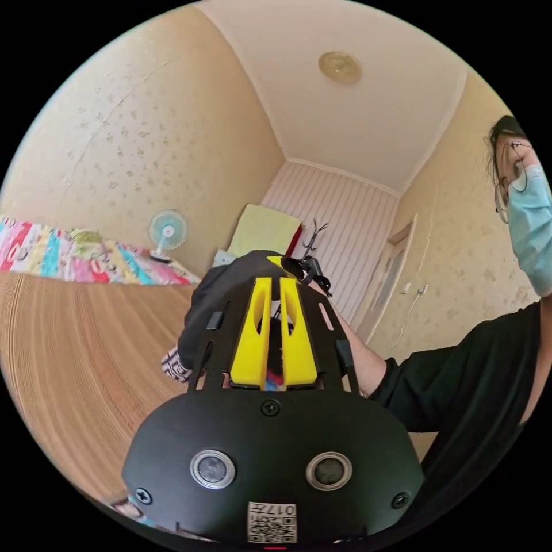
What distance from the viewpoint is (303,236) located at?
3.160m

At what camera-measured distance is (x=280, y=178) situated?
339.2 centimetres

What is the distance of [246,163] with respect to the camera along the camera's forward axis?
2.519 metres

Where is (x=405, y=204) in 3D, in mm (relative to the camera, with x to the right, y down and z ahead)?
(2351, -1415, 2248)

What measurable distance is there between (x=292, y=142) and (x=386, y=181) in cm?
217.0

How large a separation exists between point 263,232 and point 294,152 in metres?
2.205

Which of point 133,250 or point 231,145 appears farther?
point 231,145

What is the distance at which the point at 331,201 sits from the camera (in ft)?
10.138

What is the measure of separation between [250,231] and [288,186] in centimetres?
145.2

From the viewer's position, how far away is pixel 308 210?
3.188 meters

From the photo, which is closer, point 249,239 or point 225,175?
point 225,175

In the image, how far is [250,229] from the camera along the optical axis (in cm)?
301.9

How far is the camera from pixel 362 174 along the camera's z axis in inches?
110.50

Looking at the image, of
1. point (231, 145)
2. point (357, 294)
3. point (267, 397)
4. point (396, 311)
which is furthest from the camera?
point (357, 294)

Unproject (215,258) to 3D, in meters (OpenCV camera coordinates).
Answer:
(-1.207, -0.451, 2.985)

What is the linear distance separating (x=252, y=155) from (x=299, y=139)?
43.11 inches

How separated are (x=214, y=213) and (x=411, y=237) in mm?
3064

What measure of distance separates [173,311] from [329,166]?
158.76 inches

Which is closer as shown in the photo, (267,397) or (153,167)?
(267,397)

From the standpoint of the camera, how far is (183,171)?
5.429 feet

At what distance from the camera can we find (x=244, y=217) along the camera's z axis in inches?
120.44

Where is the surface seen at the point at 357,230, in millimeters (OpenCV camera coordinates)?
(1586, -1020, 2944)

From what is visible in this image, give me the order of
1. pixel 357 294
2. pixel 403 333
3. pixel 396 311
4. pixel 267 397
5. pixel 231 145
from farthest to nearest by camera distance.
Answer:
pixel 357 294, pixel 231 145, pixel 396 311, pixel 403 333, pixel 267 397
